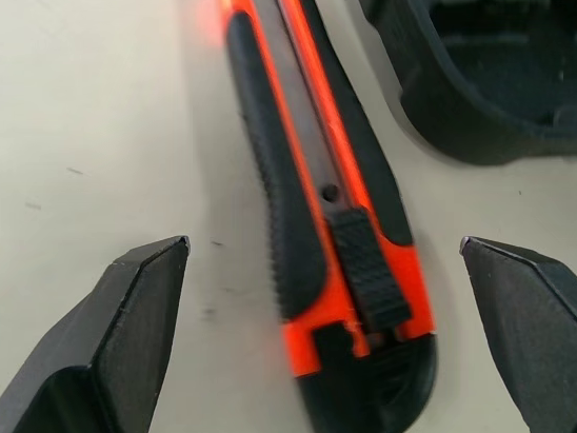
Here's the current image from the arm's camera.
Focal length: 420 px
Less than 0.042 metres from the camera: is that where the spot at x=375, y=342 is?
no
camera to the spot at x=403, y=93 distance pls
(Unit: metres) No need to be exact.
0.13 metres
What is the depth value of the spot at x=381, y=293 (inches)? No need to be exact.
4 inches
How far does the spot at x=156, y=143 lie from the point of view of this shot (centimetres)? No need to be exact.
12 centimetres
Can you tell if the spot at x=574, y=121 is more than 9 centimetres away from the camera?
yes
